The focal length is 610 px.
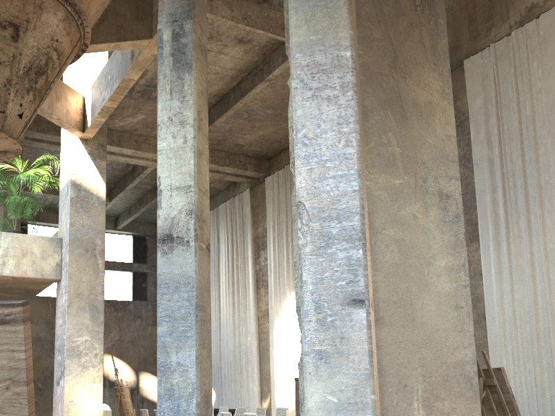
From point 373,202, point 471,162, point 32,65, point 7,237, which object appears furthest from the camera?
point 471,162

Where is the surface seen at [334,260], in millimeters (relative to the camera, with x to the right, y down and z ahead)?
(270, 250, 2883)

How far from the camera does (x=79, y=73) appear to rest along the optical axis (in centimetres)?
1065

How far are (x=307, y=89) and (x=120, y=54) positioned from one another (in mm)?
6305

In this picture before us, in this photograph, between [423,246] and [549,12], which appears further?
[549,12]

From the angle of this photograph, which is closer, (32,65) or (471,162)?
(32,65)

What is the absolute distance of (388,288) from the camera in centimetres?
392

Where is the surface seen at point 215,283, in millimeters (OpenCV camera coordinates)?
(-2434, 2987, 23689)

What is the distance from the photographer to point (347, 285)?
112 inches

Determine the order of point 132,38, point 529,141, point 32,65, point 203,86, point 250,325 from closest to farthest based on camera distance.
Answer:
point 203,86 → point 32,65 → point 132,38 → point 529,141 → point 250,325

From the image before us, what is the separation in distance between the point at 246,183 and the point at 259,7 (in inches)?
374

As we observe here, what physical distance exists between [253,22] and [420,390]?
10617 millimetres

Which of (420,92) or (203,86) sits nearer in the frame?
(420,92)

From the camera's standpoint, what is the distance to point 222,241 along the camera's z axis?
23601mm

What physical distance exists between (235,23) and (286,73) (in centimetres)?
336

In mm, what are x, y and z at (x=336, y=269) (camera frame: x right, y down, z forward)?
(279, 291, 2868)

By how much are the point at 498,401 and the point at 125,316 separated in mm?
24294

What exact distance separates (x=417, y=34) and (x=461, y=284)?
1.89 metres

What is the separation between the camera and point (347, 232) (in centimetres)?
291

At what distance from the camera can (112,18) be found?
25.7ft

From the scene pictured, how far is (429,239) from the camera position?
425 centimetres

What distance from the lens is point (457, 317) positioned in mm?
4202

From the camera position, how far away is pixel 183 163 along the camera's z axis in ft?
15.4
